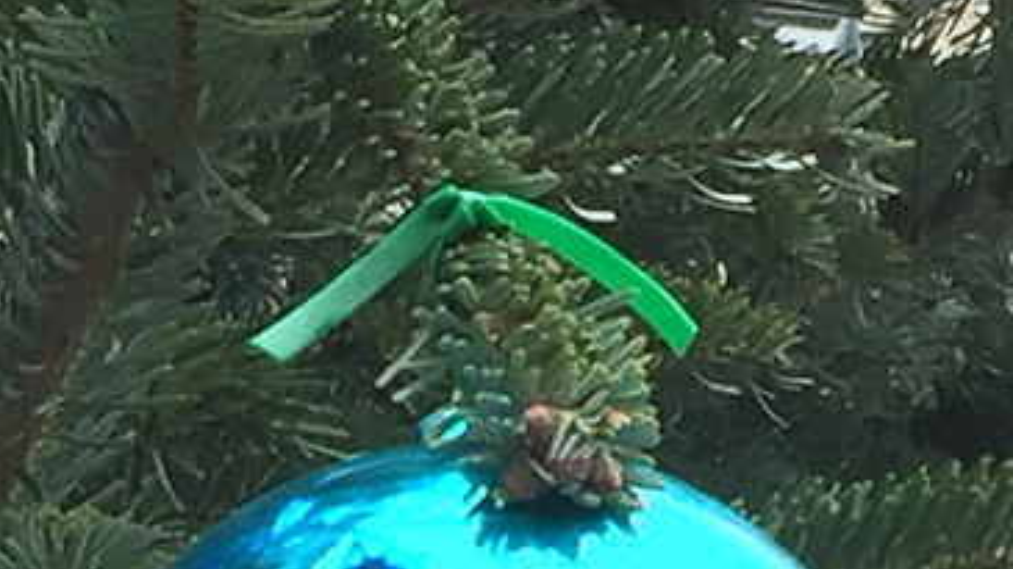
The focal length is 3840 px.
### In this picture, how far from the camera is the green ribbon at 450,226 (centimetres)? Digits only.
45.1

